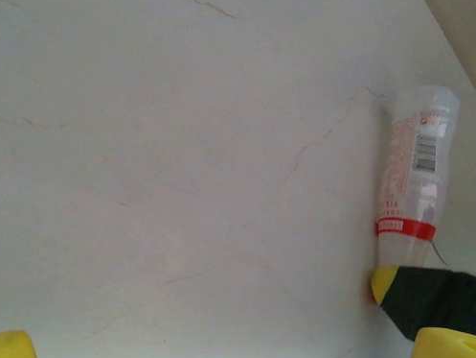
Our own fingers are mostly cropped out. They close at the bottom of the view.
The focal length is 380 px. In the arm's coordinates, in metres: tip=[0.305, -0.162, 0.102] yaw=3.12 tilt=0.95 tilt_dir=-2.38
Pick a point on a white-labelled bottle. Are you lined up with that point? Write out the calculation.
White-labelled bottle: pixel (424, 110)
Going straight down, the gripper lands at: (73, 319)
Offset right in the picture ≈ 0.290 m
Offset up in the picture ≈ 0.159 m
Picture right, in the arm's axes = (cos(yaw), sin(yaw)) = (cos(3.12), sin(3.12)) = (-1.000, 0.022)
Picture up, in the arm's axes = (-sin(yaw), cos(yaw)) = (-0.022, -1.000)
Move = offset right · picture right + offset up · picture up = 0.290 · (-1.000, 0.022) + 0.159 · (-0.022, -1.000) = (-0.293, -0.153) m
Goal = tip + move = (0.305, -0.162) + (-0.293, -0.153) = (0.012, -0.315) m
Length of the move = √((-0.293)² + (-0.153)²) = 0.331 m
Lined up (within 0.02 m)? 0.331 ≥ 0.02, so no
